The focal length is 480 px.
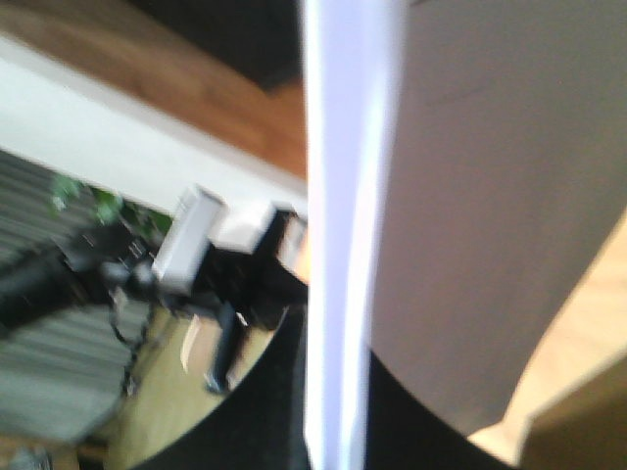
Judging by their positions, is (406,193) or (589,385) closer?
(406,193)

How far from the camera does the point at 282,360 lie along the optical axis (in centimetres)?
8.9

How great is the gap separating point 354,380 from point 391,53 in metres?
0.054

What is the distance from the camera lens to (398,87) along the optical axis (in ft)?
0.360

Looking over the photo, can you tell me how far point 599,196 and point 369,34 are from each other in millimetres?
160

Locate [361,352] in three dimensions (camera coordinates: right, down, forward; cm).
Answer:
(0.9, 2.6, 9.4)

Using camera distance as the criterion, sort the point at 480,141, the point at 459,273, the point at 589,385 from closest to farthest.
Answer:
1. the point at 480,141
2. the point at 459,273
3. the point at 589,385

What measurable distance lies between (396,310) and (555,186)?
6.8 cm

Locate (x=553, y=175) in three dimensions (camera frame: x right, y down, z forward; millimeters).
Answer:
(78, -14, 159)

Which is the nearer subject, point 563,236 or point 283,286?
point 563,236

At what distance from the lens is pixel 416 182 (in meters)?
0.131

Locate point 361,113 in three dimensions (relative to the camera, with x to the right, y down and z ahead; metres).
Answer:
(0.006, -0.014, 0.065)

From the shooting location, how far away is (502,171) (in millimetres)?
144

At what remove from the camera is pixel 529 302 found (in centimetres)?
20.5

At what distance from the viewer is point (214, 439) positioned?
0.211 feet

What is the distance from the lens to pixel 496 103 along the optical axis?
0.125 m

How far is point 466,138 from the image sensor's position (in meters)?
0.128

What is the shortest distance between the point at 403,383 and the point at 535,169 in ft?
0.254

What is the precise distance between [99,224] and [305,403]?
394 mm

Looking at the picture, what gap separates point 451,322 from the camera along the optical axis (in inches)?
7.05

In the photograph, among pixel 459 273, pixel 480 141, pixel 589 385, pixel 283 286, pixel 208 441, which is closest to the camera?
pixel 208 441

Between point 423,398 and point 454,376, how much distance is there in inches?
2.33

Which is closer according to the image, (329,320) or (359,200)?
(359,200)
